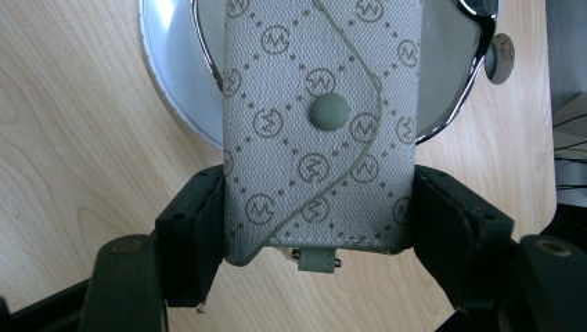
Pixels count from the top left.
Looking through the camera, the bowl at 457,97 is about 5.3 inches away.
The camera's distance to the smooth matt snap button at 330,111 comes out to 3.2 inches.
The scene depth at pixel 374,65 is 3.3 inches.
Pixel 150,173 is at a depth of 7.1 inches.
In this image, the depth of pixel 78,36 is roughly 6.1 inches.
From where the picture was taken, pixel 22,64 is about 5.8 inches away.
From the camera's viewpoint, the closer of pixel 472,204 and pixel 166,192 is pixel 472,204.
